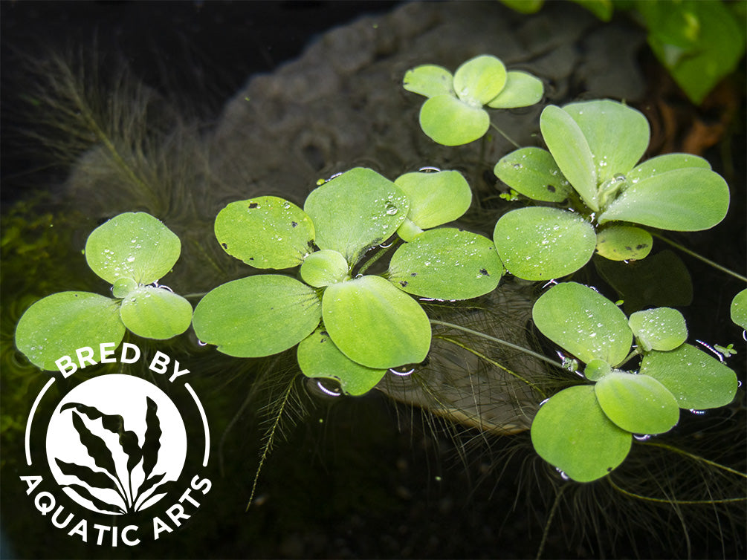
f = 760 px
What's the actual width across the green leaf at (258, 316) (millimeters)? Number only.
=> 15
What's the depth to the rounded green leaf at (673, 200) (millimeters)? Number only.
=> 162
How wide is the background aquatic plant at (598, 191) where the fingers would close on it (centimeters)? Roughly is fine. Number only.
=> 5
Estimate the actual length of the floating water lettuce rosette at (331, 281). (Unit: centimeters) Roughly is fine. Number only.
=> 6
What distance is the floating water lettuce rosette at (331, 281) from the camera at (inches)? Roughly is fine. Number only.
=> 6
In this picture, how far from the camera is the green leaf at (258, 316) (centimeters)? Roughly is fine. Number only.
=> 15
